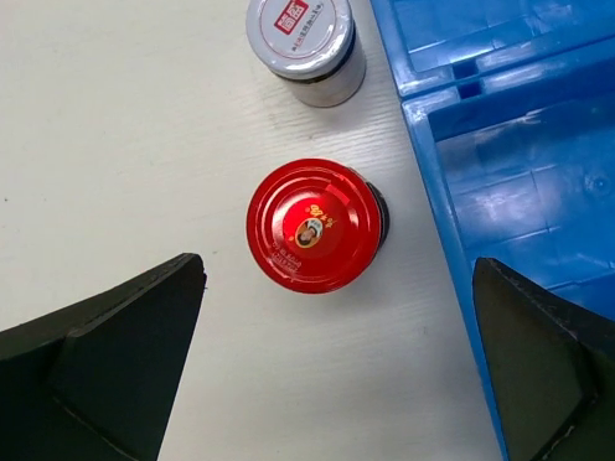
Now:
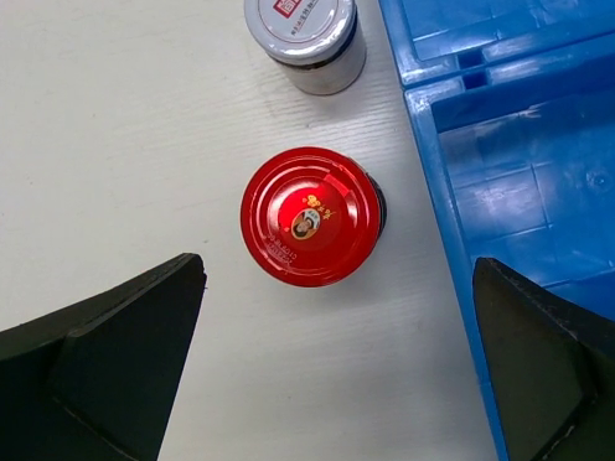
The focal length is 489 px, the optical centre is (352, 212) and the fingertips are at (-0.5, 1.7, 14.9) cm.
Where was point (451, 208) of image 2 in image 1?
[450, 214]
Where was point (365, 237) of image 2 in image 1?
[366, 244]
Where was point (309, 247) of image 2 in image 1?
[313, 254]
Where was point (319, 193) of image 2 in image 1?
[321, 203]
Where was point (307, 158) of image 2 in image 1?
[309, 169]
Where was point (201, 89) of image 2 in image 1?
[207, 105]
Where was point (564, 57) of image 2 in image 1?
[556, 65]
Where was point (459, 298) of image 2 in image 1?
[460, 301]
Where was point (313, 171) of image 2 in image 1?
[315, 182]
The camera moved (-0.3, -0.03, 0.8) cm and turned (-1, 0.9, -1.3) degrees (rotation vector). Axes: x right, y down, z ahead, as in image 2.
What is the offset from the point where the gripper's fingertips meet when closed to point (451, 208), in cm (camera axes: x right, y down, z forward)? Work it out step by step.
Match in image 1: (450, 214)
Lens distortion: small
Without the rotation = (450, 214) rotated by (1, -0.9, 1.3) degrees = (442, 208)
Disparity in x = 442 - 451 = -9 px, too small to triangulate
Depth by eye ≈ 24.4 cm
Right of the camera = (x - centre x) · depth / focal length = (451 - 352) · 24.4 / 489 = 4.9 cm
Down from the camera = (y - centre y) · depth / focal length = (208 - 212) · 24.4 / 489 = -0.2 cm
From the fingertips = (right, down, depth) - fingertips = (4.9, -0.2, 24.4) - (-0.5, 1.7, 14.9) = (5.4, -1.9, 9.5) cm
Between the fingers? no
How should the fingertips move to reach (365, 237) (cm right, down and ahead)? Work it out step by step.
Match in image 1: (366, 244)
Lens distortion: small
Without the rotation = (366, 244) rotated by (1, -0.9, 1.3) degrees = (358, 236)
Disparity in x = 358 - 365 = -7 px, too small to triangulate
Depth by eye ≈ 22.5 cm
Right of the camera = (x - centre x) · depth / focal length = (365 - 352) · 22.5 / 489 = 0.6 cm
Down from the camera = (y - centre y) · depth / focal length = (237 - 212) · 22.5 / 489 = 1.2 cm
From the fingertips = (right, down, depth) - fingertips = (0.6, 1.2, 22.5) - (-0.5, 1.7, 14.9) = (1.1, -0.5, 7.6) cm
Between the fingers? no
